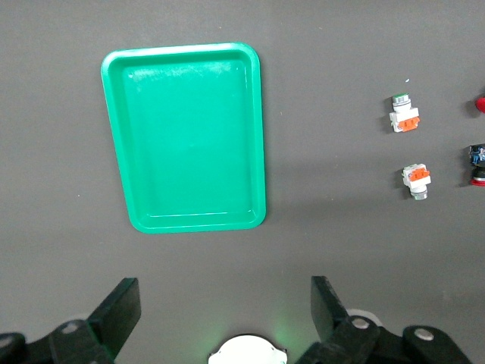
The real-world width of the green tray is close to 27 cm.
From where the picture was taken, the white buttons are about 50 cm away.
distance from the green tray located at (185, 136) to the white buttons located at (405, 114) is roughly 39 cm
